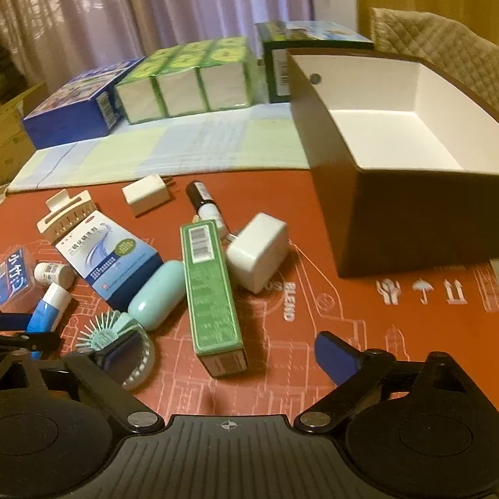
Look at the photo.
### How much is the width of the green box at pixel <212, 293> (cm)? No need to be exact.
For the green box at pixel <212, 293>, the width is 3 cm.

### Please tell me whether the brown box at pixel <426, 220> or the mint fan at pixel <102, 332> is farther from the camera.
Checking the brown box at pixel <426, 220> against the mint fan at pixel <102, 332>, the farther from the camera turns out to be the mint fan.

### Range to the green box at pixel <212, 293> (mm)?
In camera coordinates, the green box at pixel <212, 293> has a depth of 198 mm.

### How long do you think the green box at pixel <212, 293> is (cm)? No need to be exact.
The overall length of the green box at pixel <212, 293> works out to 12 cm.

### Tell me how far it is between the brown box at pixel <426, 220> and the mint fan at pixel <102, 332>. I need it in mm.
The direct distance between the brown box at pixel <426, 220> and the mint fan at pixel <102, 332> works out to 266 mm.

